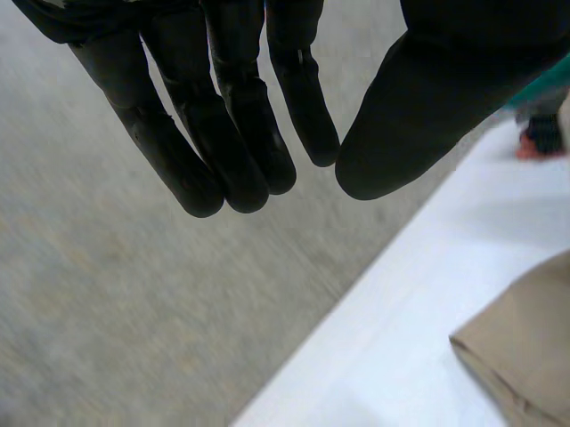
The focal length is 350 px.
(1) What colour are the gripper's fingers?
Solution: Black
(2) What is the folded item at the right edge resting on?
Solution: It is resting on a flat, smooth white surface.
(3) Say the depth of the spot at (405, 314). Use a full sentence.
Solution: The camera's distance to the spot at (405, 314) comes out to 0.612 m.
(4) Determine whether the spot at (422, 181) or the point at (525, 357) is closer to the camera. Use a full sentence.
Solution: Looking at the spot at (422, 181) and the point at (525, 357), what sits nearer the lens is the point at (525, 357).
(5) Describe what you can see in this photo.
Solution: A black robotic hand with several fingers reaches in from the top of the view. Below it are a grey floor and a white surface, with a folded tan item that looks like cloth on the right. A blurry object with green, dark and reddish parts is near the upper right edge.
